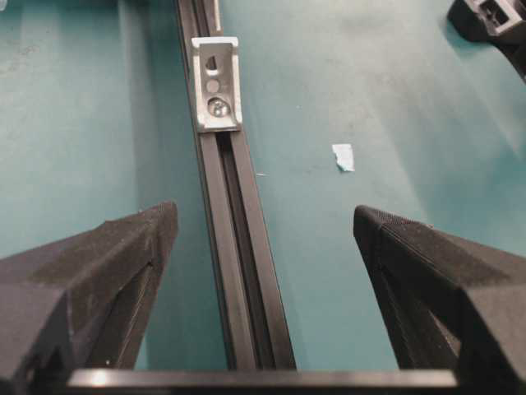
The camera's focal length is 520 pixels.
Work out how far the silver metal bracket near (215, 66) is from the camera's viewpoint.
It's 0.223 m away.
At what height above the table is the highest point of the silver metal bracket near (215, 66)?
Its top is 0.064 m up.
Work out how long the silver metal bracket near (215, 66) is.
Probably 0.038 m.
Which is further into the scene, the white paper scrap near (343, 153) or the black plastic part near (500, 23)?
The farther one is the black plastic part.
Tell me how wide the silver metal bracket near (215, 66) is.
I'd say 0.019 m.
